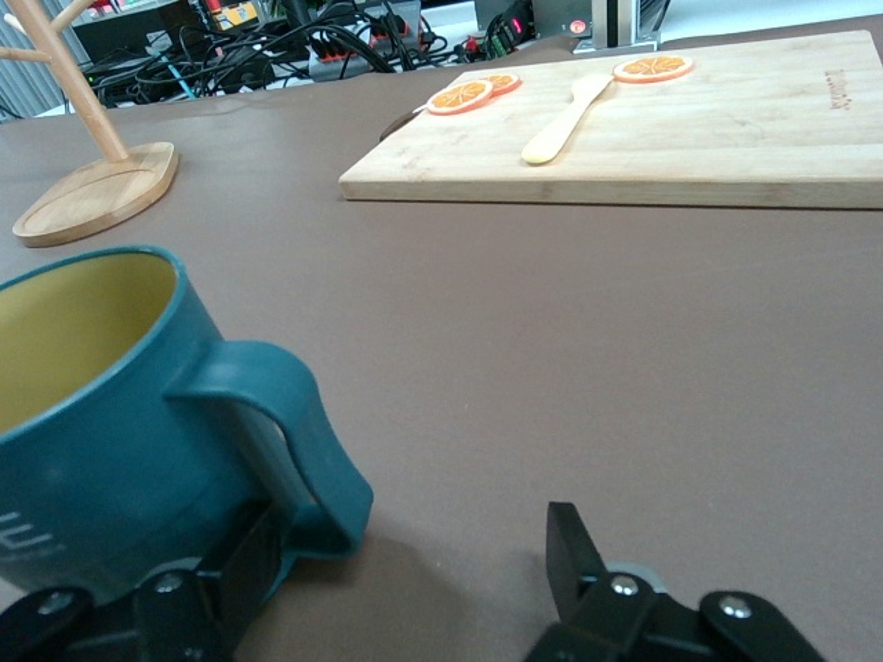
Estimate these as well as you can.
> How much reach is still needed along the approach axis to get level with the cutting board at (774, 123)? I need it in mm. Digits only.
160
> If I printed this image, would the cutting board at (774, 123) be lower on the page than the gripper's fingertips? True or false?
false
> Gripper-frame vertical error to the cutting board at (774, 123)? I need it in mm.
up by 173
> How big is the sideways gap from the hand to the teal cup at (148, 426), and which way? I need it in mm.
left by 55
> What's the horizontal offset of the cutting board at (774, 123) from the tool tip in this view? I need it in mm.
right by 201
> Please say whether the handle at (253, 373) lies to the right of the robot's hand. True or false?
false
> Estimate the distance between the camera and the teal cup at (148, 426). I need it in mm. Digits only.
116
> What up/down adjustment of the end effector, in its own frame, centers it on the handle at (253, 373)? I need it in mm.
up by 58
